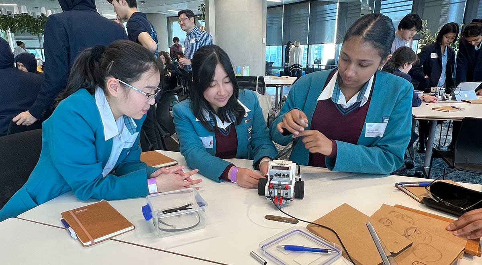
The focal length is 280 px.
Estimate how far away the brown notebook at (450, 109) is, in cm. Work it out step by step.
Opposite edges: (432, 108), (464, 109)
Physical size parallel to the image plane ≈ 31.4 cm
Apparent size = √((464 − 432)² + (109 − 108)²) = 32 px
Distance = focal length × physical size ÷ apparent size = 280 × 31.4 ÷ 32 = 274.8 cm
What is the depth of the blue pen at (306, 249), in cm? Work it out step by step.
Opposite edges: (277, 246), (336, 251)
Physical size parallel to the image plane ≈ 15.6 cm
Apparent size = √((336 − 277)² + (251 − 246)²) = 59 px
Distance = focal length × physical size ÷ apparent size = 280 × 15.6 ÷ 59 = 74.0 cm
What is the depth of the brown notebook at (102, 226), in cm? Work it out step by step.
Opposite edges: (61, 213), (134, 228)
Physical size parallel to the image plane ≈ 22.4 cm
Apparent size = √((134 − 61)² + (228 − 213)²) = 75 px
Distance = focal length × physical size ÷ apparent size = 280 × 22.4 ÷ 75 = 83.6 cm
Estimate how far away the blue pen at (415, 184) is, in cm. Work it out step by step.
Opposite edges: (395, 184), (430, 183)
Physical size parallel to the image plane ≈ 13.6 cm
Apparent size = √((430 − 395)² + (184 − 183)²) = 35 px
Distance = focal length × physical size ÷ apparent size = 280 × 13.6 ÷ 35 = 108.8 cm
